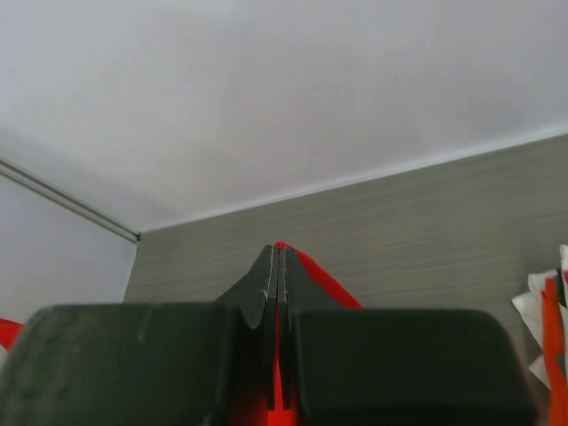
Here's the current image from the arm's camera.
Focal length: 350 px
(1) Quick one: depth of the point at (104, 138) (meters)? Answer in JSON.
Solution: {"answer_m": 0.661}
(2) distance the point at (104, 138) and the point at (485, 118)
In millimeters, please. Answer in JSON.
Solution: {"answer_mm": 679}
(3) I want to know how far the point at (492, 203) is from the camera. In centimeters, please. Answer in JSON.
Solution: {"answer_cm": 57.4}
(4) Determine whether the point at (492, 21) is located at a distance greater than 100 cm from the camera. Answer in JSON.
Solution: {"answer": false}
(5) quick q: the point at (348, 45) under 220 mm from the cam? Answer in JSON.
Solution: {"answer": false}
